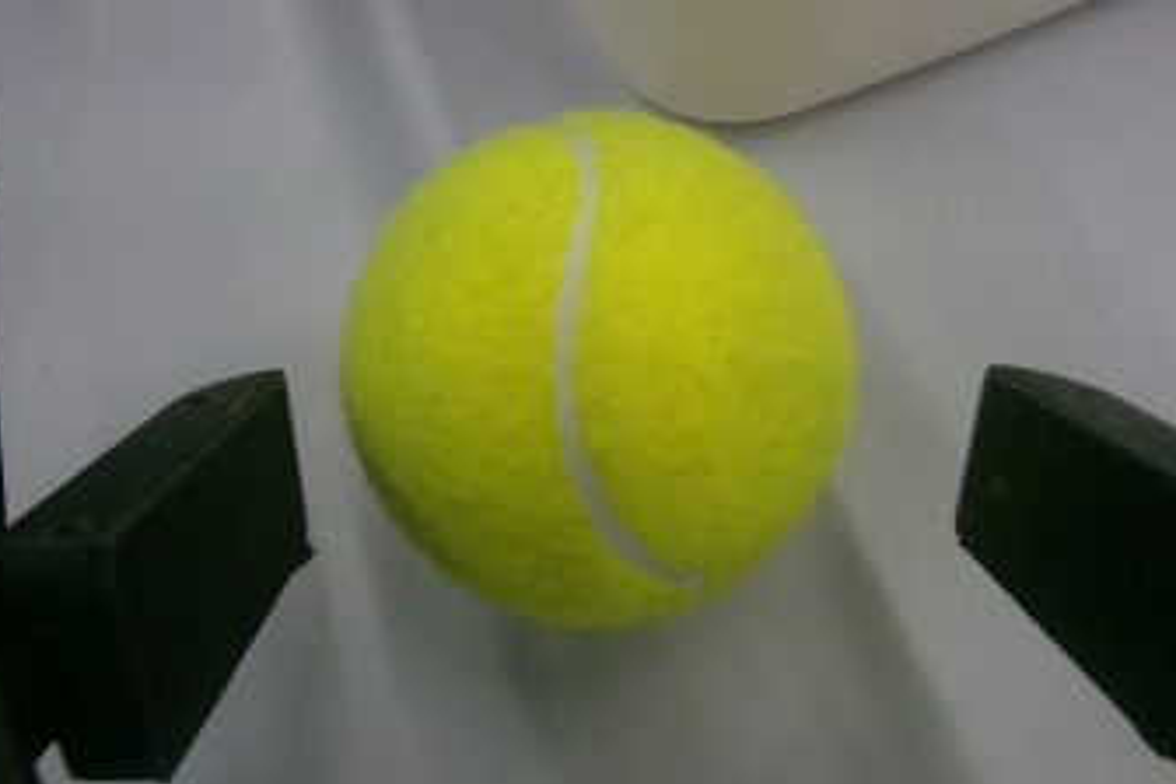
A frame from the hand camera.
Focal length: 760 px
Q: distance camera the yellow tennis ball at (600, 348)
Give it in centimetres. No need to be exact.
A: 8
Q: Is the yellow tennis ball at (600, 348) more than 10 centimetres in width? Yes or no?
A: No.
